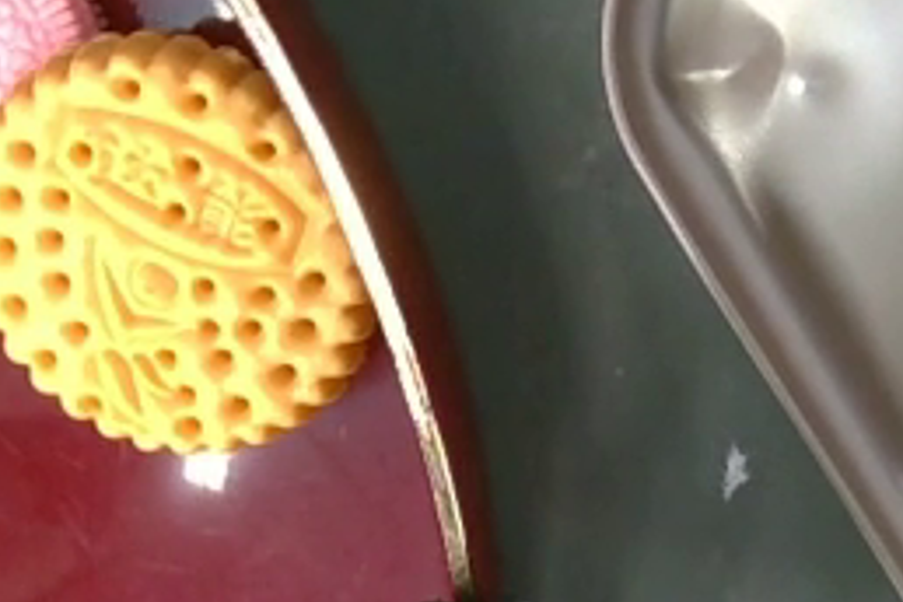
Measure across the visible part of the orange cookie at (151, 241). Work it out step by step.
Physical size ~ 4.7 cm
Edge pixels: (64, 57), (246, 443)
Apparent size = sqrt((246 - 64)**2 + (443 - 57)**2) = 427 px
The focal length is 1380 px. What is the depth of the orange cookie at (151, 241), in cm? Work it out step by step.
Distance = focal length * physical size / apparent size = 1380 * 4.7 / 427 = 15.2 cm
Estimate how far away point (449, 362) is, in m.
0.153
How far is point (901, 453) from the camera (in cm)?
14.7
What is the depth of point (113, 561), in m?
0.187
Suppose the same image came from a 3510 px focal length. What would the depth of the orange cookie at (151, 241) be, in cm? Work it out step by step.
Distance = focal length * physical size / apparent size = 3510 * 4.7 / 427 = 38.6 cm
